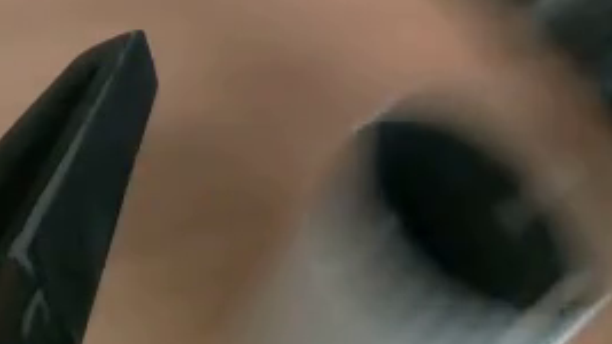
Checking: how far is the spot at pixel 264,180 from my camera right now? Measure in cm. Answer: 56.5
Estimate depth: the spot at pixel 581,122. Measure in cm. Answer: 77.2
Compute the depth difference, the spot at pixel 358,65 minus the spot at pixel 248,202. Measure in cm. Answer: 13.3
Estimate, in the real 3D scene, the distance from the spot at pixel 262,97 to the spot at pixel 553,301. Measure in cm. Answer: 33.4
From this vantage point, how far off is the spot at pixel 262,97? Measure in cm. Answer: 61.1
